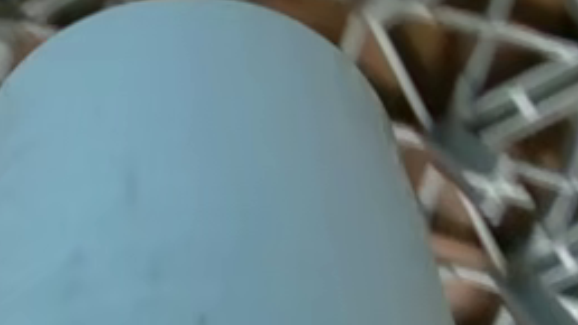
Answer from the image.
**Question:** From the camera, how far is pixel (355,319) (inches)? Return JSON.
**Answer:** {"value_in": 3.0}

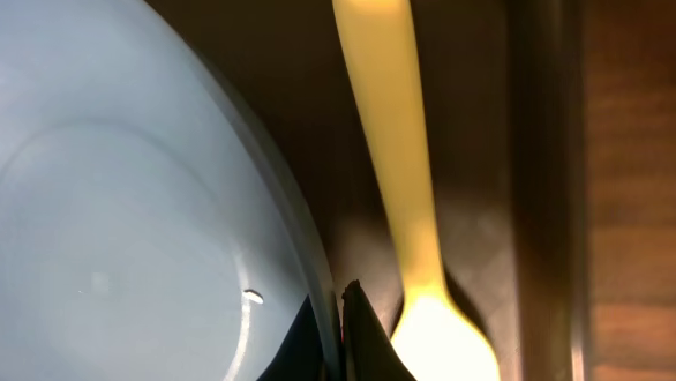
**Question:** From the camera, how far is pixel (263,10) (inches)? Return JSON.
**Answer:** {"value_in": 4.8}

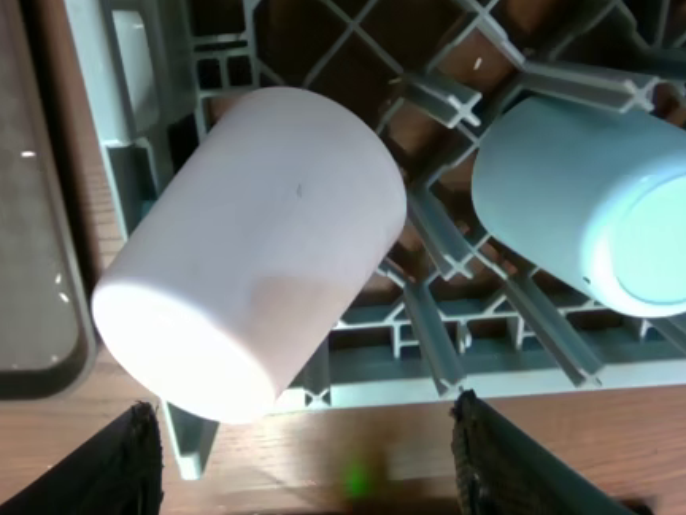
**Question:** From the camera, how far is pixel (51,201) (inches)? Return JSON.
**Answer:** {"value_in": 10.0}

